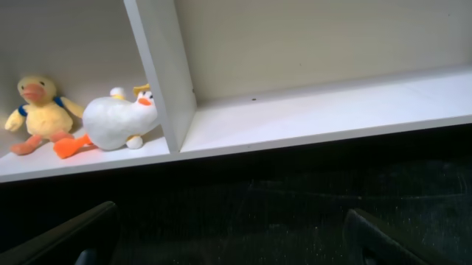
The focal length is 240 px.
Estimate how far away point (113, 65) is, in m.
0.422
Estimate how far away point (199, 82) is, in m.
0.472
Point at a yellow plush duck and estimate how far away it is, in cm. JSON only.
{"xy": [45, 114], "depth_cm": 39.8}
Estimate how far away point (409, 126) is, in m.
0.308
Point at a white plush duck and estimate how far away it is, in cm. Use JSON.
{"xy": [119, 120], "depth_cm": 32.7}
